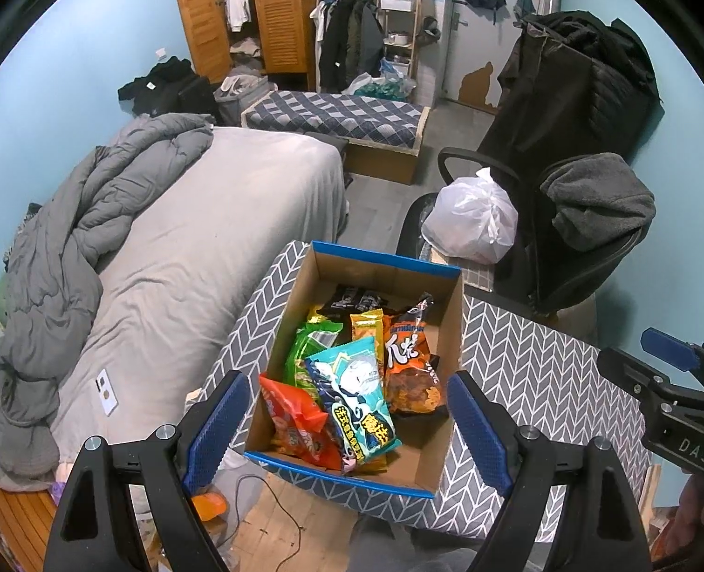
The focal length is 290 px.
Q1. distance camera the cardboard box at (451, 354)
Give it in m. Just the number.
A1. 0.355

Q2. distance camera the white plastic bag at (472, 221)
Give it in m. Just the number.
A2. 0.677

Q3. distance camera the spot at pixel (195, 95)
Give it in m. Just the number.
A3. 1.280

